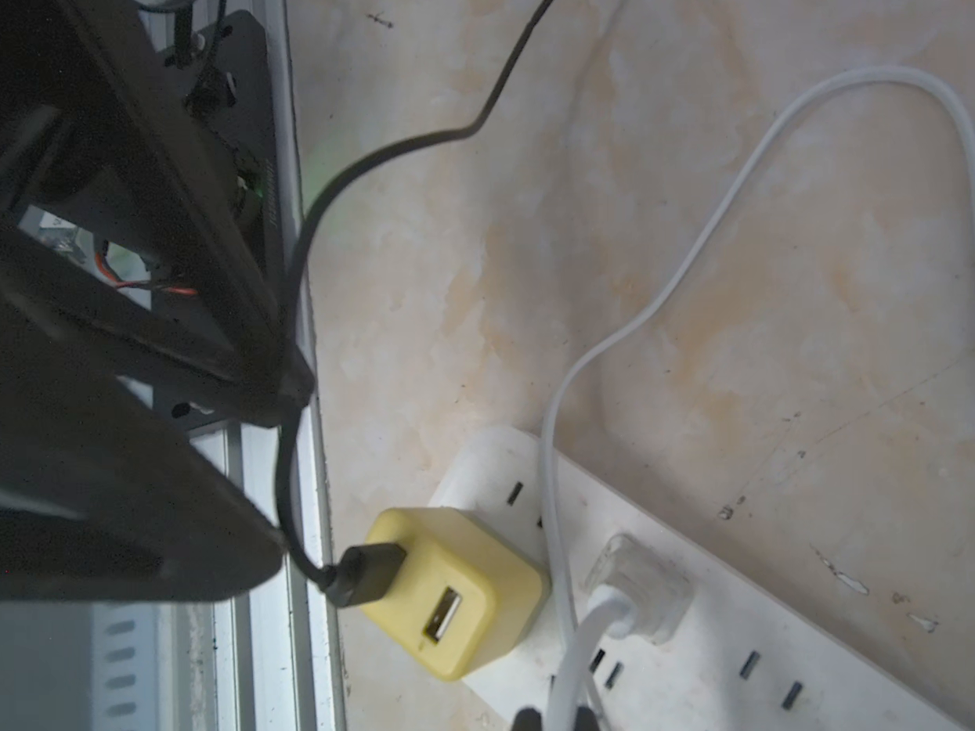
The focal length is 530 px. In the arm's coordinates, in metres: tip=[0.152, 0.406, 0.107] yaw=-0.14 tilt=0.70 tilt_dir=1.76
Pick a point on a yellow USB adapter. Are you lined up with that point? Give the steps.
Yellow USB adapter: at (455, 592)
Where the gripper would land, going straight down: (615, 642)
Gap right in the picture ≈ -0.035 m
Gap up in the picture ≈ 0.014 m
Picture right, in the arm's axes = (cos(yaw), sin(yaw)) = (cos(-0.14), sin(-0.14)) = (0.990, -0.140)
Picture up, in the arm's axes = (-sin(yaw), cos(yaw)) = (0.140, 0.990)
Move = gap right × picture right + gap up × picture up = -0.035 × (0.990, -0.140) + 0.014 × (0.140, 0.990) = (-0.033, 0.019) m
Target = tip + move = (0.152, 0.406) + (-0.033, 0.019) = (0.119, 0.425) m
Distance to move = √((-0.033)² + 0.019²) = 0.038 m
Lined up (within 0.02 m)? 0.038 ≥ 0.02, so no
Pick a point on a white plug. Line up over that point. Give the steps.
White plug: at (640, 585)
Where the gripper would land, going straight down: (615, 642)
Gap right in the picture ≈ 0.007 m
Gap up in the picture ≈ 0.015 m
Picture right, in the arm's axes = (cos(yaw), sin(yaw)) = (cos(-0.14), sin(-0.14)) = (0.990, -0.140)
Picture up, in the arm's axes = (-sin(yaw), cos(yaw)) = (0.140, 0.990)
Move = gap right × picture right + gap up × picture up = 0.007 × (0.990, -0.140) + 0.015 × (0.140, 0.990) = (0.009, 0.014) m
Target = tip + move = (0.152, 0.406) + (0.009, 0.014) = (0.161, 0.420) m
Distance to move = √(0.009² + 0.014²) = 0.017 m
Lined up already (within 0.02 m)? 0.017 < 0.02, so yes
